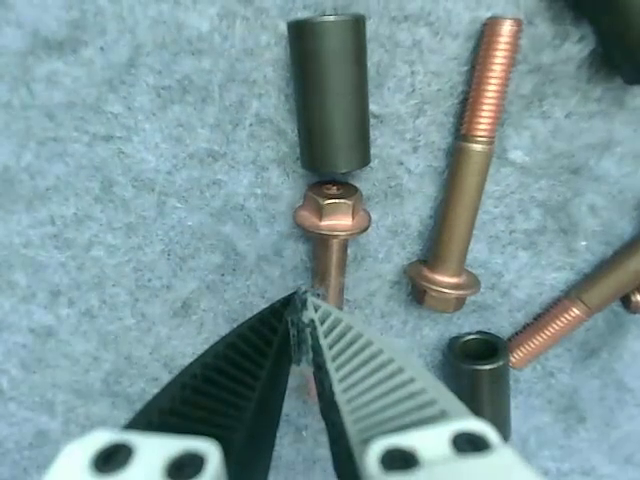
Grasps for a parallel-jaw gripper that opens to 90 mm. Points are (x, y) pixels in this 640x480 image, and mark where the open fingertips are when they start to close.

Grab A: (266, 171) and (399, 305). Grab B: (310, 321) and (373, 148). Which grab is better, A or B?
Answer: B

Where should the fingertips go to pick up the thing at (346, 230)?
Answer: [[263, 205], [391, 236]]

